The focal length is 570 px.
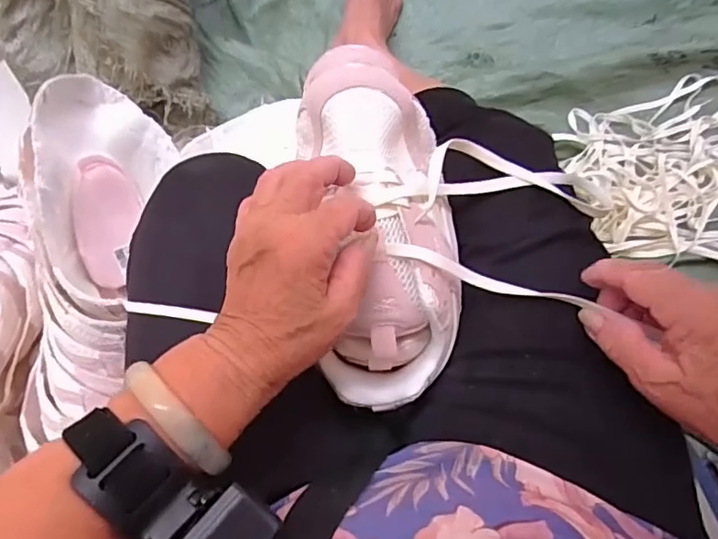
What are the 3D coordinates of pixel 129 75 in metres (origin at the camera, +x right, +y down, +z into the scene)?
(-0.254, -0.214, 0.629)

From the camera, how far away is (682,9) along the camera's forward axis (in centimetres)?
71.2

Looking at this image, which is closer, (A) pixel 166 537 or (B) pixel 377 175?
(A) pixel 166 537

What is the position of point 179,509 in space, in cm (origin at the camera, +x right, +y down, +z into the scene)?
(-8.0, 10.7, 25.4)

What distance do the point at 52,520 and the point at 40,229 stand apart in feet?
0.937

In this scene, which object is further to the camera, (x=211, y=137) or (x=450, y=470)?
(x=211, y=137)

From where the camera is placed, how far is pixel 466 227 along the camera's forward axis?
1.287 feet

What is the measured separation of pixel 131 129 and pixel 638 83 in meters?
0.584

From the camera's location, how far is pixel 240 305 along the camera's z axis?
284 mm

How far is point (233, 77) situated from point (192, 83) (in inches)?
2.63

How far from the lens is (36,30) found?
0.691 m

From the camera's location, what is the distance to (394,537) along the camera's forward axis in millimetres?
270

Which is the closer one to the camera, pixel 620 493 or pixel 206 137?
pixel 620 493

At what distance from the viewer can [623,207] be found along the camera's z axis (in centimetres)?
67.9

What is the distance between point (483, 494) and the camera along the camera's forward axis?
0.988 ft

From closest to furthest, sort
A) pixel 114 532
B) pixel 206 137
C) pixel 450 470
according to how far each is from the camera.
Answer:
pixel 114 532, pixel 450 470, pixel 206 137

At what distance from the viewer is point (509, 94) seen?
0.697 m

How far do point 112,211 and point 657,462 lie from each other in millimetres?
463

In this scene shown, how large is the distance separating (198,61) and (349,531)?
62.6cm

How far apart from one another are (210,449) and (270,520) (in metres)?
0.043

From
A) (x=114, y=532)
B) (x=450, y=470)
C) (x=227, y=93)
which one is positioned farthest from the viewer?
(x=227, y=93)

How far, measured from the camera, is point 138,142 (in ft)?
1.702

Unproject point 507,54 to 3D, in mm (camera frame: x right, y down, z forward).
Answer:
(193, -278, 736)
